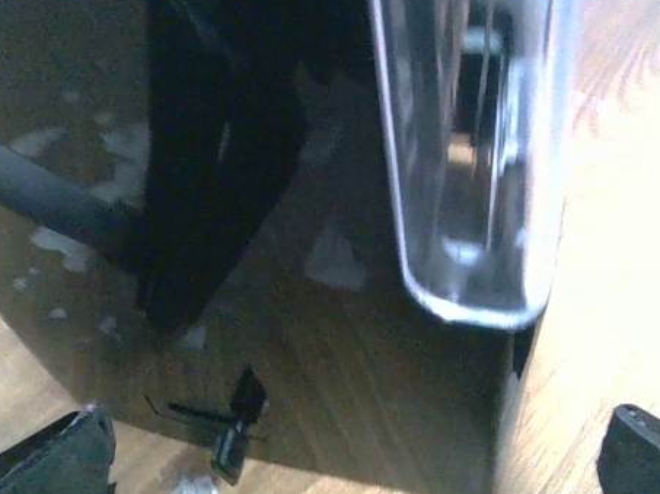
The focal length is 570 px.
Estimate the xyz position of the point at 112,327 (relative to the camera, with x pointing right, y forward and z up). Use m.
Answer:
(-0.036, 0.097, -0.013)

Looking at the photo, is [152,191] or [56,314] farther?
[56,314]

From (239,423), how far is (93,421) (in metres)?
0.03

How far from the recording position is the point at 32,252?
0.09 meters

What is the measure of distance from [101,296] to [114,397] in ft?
0.13

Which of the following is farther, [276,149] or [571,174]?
[571,174]

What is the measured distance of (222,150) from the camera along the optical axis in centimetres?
6.3

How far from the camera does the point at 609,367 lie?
13.3cm

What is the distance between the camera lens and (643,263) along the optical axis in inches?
5.93

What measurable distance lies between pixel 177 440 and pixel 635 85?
189mm

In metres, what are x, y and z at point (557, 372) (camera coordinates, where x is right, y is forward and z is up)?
(0.053, 0.133, -0.029)

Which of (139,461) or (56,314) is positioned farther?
(139,461)

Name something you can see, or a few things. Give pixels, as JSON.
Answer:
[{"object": "clear cover", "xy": [468, 102]}]

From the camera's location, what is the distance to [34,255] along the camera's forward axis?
0.09 meters

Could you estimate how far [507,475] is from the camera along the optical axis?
0.390 feet

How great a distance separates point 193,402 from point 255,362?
0.085 feet

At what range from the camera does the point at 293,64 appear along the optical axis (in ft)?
0.17

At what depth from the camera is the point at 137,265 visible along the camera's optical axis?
0.08 meters
